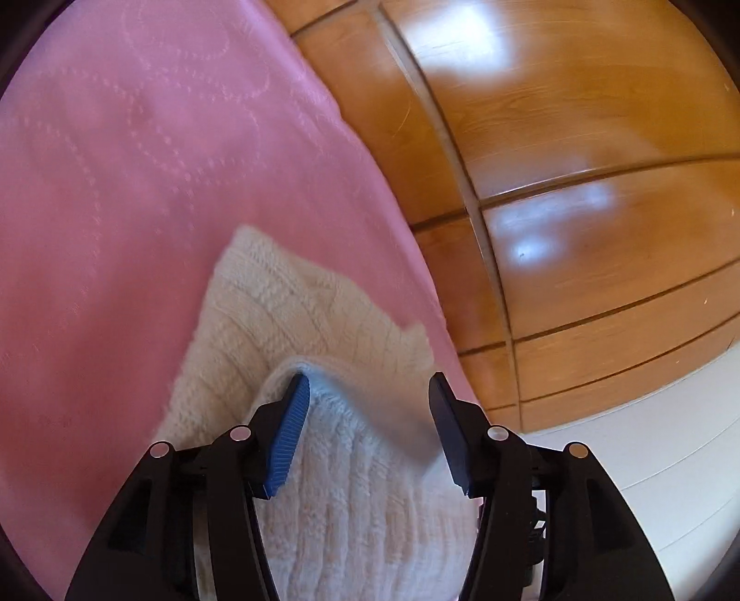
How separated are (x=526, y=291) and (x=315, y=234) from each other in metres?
0.488

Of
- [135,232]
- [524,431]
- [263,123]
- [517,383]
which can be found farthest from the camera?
[524,431]

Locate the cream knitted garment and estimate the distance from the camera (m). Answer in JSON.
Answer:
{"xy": [295, 324], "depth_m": 0.153}

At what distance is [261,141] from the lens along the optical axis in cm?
16.1

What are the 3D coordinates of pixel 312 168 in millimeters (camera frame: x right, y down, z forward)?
(-47, -109, 213)

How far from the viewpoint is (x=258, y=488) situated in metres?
0.062

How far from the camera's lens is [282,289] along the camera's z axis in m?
0.153

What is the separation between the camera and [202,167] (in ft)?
0.377

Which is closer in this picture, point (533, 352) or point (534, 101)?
point (534, 101)

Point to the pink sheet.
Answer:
(115, 184)

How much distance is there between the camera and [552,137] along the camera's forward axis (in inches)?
12.29

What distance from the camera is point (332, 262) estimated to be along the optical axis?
0.210 meters

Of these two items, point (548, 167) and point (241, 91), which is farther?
point (548, 167)

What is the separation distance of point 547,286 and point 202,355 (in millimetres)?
599

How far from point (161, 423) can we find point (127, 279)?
0.173ft

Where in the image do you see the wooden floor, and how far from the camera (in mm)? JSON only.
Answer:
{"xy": [578, 139], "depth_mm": 300}

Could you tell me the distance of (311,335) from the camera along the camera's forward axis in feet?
0.532

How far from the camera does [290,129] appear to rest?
196 millimetres

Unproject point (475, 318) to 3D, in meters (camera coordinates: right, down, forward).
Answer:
(0.230, 0.038, 0.596)

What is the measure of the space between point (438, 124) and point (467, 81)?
0.081 m
